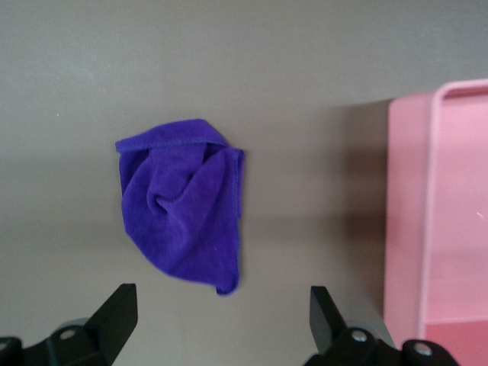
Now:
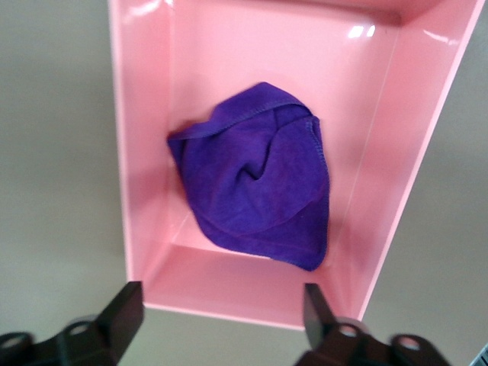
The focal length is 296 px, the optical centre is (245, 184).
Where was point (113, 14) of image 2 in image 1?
[433, 148]
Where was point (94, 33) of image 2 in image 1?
[318, 153]
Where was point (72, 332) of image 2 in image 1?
on the gripper
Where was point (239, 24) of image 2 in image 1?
[449, 120]
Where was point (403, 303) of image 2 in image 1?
out of view
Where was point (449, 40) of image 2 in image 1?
out of view
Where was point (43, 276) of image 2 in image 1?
out of view
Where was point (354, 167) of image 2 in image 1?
out of view
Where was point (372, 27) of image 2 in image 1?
out of view
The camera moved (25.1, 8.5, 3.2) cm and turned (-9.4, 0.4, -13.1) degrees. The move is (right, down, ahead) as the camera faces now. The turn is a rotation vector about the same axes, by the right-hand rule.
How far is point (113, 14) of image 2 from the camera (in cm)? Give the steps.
Same point in image 1: (433, 148)
Lens distortion: small
With the camera's turn undone = (433, 148) rotated by (9.4, -0.4, 13.1) degrees = (443, 143)
Shift in x = 443 - 113 = 330 px
Pixels from centre = 443 - 245 = 198 px
Depth = (focal length * move right - pixels from centre * move ahead) / shift = (296 * 25.1 - 198 * 3.2) / 330 = (7429.6 - 633.6) / 330 = 6796 / 330 = 20.6 cm
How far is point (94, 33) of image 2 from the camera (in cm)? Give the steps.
Same point in image 1: (318, 153)
Lens distortion: small
With the camera's turn undone = (318, 153) rotated by (9.4, -0.4, 13.1) degrees = (329, 121)
Shift in x = 329 - 94 = 235 px
Pixels from centre = 329 - 245 = 84 px
Depth = (focal length * move right - pixels from centre * move ahead) / shift = (296 * 25.1 - 84 * 3.2) / 235 = (7429.6 - 268.8) / 235 = 7160.8 / 235 = 30.5 cm
